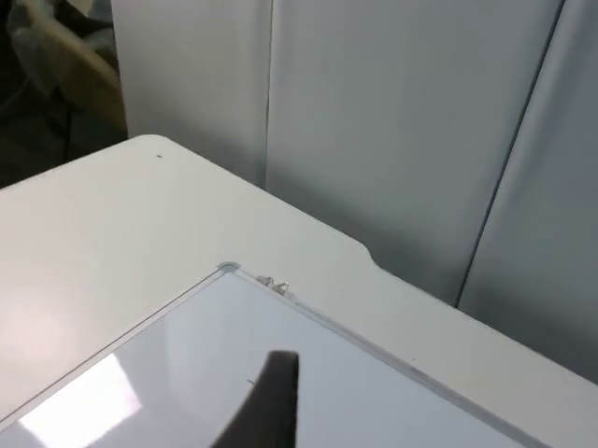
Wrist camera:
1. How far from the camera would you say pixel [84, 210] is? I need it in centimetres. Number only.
85.7
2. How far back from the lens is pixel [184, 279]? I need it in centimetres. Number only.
75.7
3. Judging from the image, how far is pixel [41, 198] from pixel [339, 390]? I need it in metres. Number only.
0.546
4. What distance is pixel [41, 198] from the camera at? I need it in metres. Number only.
0.870
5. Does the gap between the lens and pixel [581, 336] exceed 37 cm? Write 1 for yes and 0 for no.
1
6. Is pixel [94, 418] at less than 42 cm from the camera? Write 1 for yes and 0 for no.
0
